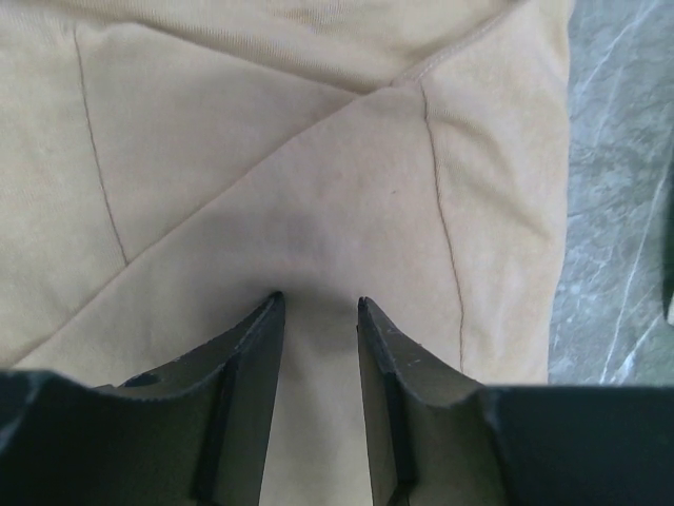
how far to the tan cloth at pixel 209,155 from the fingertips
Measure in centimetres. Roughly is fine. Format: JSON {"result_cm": 6}
